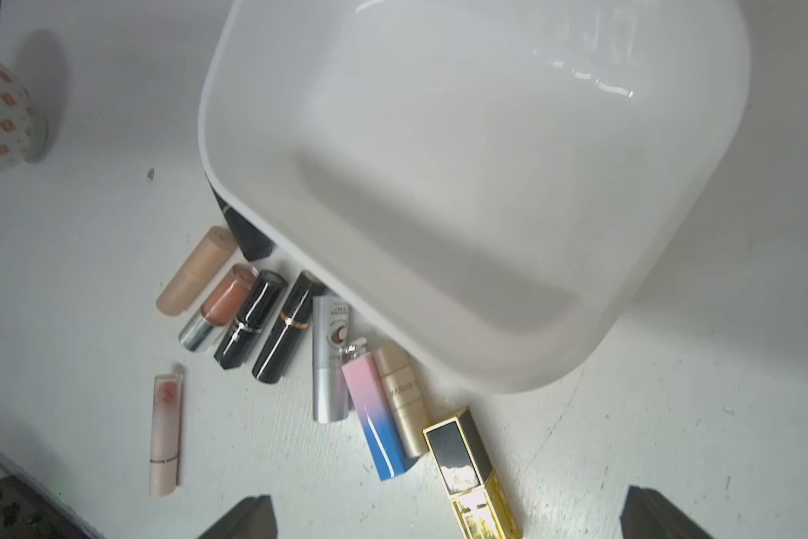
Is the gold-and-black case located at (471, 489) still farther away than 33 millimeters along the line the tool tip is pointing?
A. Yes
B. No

A

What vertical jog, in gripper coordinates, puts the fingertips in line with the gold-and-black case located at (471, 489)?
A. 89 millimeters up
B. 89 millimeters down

B

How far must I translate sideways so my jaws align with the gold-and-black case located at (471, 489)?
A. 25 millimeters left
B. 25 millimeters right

B

